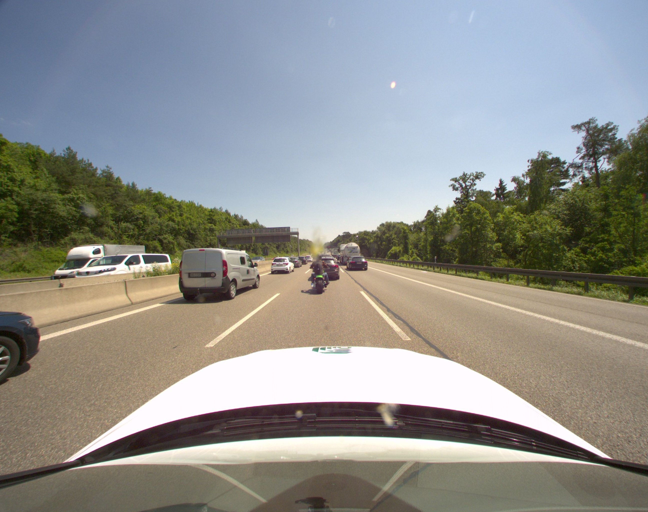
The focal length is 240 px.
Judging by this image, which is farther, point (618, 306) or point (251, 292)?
point (251, 292)

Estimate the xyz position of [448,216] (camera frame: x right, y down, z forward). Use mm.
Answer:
(18297, -5755, 37120)

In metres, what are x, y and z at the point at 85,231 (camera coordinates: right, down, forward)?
(-37.30, -3.54, 37.19)

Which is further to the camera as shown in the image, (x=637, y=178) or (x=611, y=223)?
(x=637, y=178)

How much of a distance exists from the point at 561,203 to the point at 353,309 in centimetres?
3687

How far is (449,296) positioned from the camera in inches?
345

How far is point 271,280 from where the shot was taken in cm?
1608

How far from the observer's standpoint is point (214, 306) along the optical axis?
25.3 feet

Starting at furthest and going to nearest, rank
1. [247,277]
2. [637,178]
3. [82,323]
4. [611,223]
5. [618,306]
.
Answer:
[637,178] → [611,223] → [247,277] → [618,306] → [82,323]

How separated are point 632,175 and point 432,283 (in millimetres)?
25449

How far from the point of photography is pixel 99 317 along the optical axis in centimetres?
654

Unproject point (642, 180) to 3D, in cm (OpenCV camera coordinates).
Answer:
(3150, -731, 2432)

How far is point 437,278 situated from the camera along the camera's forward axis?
608 inches

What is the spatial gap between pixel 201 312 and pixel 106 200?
4951 cm

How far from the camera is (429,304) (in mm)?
7406

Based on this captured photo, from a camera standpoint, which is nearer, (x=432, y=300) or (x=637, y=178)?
(x=432, y=300)

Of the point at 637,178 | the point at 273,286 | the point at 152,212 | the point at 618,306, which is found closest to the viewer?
the point at 618,306

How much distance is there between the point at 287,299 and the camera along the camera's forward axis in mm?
8736

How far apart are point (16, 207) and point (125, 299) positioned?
3290 cm

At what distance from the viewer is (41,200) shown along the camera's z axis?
102 feet

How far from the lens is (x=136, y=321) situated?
19.6ft

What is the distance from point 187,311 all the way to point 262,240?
196 ft

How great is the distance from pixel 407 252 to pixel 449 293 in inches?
2288
